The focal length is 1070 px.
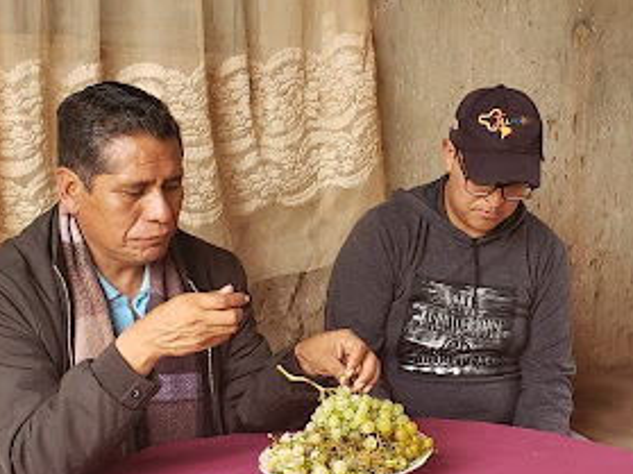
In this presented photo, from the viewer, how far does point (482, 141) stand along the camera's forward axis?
8.34 ft

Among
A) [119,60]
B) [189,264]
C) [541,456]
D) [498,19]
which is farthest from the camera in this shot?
[498,19]

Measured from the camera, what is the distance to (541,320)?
2709mm

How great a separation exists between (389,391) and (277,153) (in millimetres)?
830

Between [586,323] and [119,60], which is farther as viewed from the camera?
[586,323]

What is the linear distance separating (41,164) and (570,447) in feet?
4.84

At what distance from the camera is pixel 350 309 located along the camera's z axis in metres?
2.72

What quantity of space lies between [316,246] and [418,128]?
25.6 inches

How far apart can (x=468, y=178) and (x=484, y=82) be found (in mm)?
1375

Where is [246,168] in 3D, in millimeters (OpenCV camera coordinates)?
(-197, -194, 3113)

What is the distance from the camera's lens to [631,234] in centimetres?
440

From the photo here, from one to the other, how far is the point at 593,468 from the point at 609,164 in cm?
260

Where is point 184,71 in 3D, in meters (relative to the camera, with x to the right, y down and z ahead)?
(-0.34, -0.43, 2.89)

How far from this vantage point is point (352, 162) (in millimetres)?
3314

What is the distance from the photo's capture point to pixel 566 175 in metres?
4.13

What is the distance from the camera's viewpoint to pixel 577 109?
13.5 ft

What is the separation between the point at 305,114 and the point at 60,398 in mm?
1647

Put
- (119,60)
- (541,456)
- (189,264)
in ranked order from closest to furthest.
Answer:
1. (541,456)
2. (189,264)
3. (119,60)

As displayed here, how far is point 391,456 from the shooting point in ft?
5.59

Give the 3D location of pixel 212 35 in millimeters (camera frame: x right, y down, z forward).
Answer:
(-282, -555, 3020)

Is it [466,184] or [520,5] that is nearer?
[466,184]

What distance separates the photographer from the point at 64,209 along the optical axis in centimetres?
212
